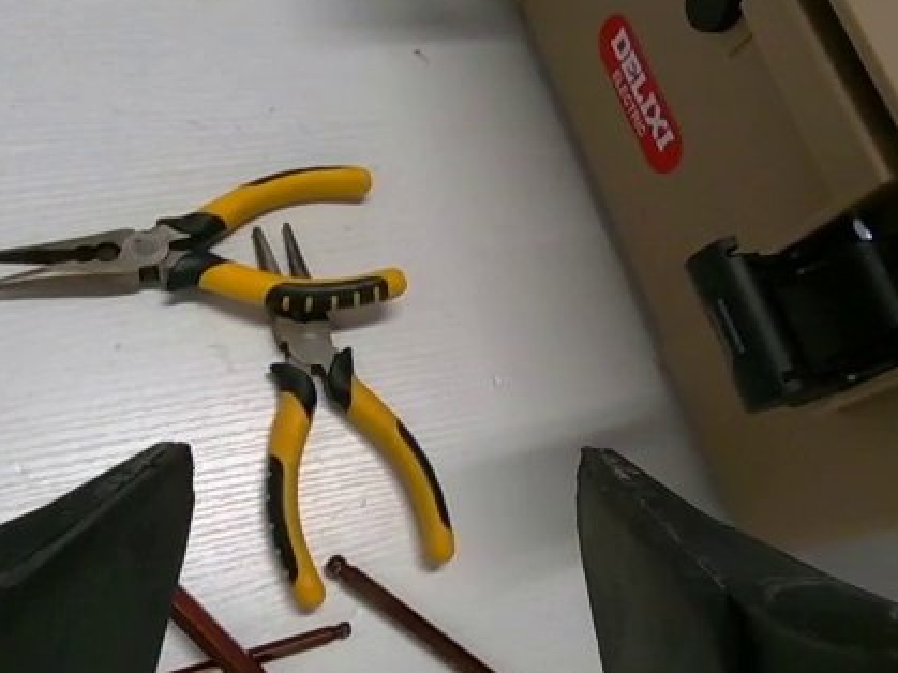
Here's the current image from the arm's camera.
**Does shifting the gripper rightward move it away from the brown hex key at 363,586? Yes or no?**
yes

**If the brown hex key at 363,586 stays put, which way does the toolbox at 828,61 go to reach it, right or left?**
left

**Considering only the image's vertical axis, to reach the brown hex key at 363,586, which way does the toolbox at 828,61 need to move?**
down

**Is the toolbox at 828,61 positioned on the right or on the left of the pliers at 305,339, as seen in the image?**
right

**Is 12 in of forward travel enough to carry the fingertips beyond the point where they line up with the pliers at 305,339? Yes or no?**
yes

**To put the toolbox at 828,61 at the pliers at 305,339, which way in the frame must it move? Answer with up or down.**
down

